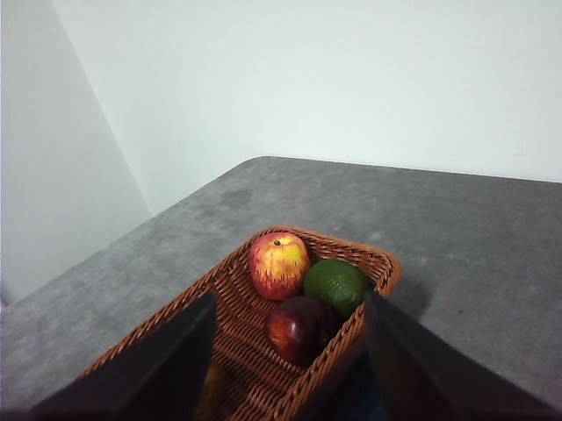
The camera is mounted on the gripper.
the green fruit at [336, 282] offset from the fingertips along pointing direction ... 225 millimeters
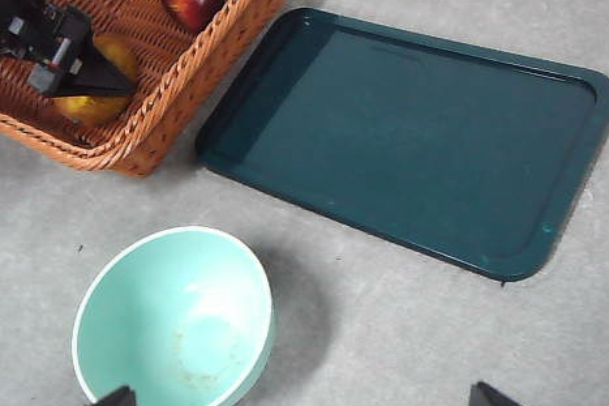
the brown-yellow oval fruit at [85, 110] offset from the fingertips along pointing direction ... 368 millimeters
